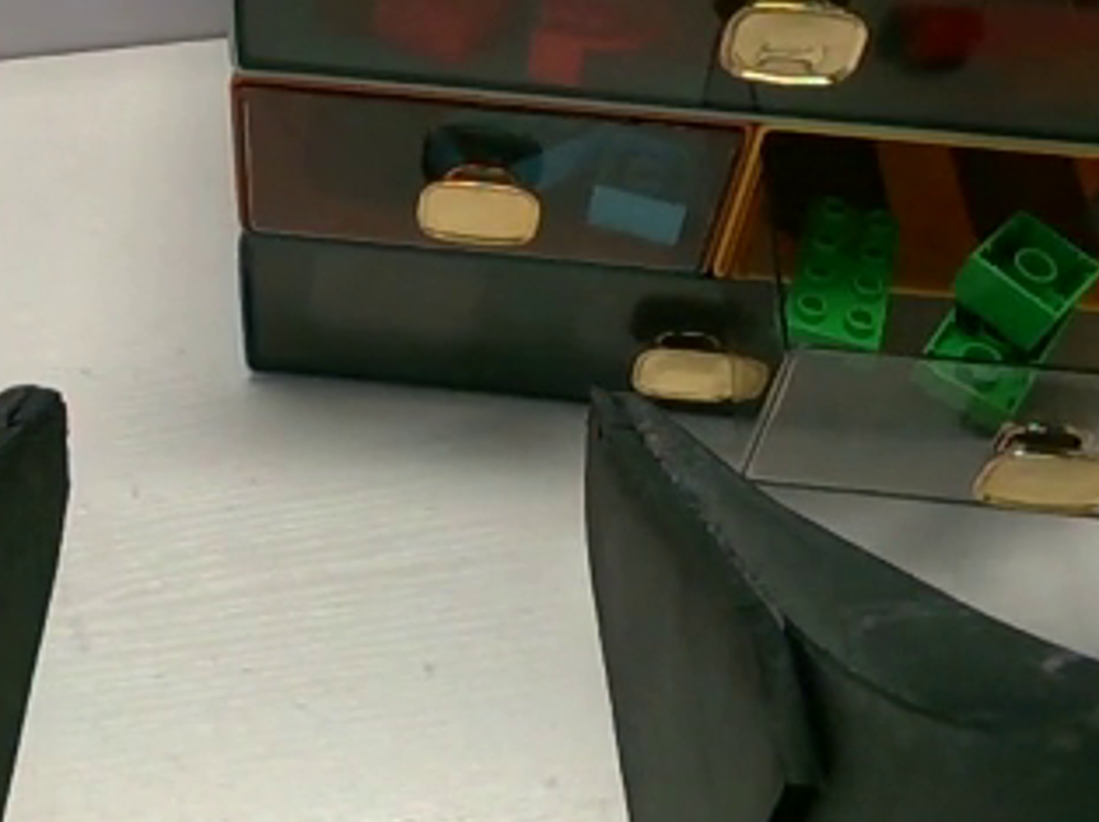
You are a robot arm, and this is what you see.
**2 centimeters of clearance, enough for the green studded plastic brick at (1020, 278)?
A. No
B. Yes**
A

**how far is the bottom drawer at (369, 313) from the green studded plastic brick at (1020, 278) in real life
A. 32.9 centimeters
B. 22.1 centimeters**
B

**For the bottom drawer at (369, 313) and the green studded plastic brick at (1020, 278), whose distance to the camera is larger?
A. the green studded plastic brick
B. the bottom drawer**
B

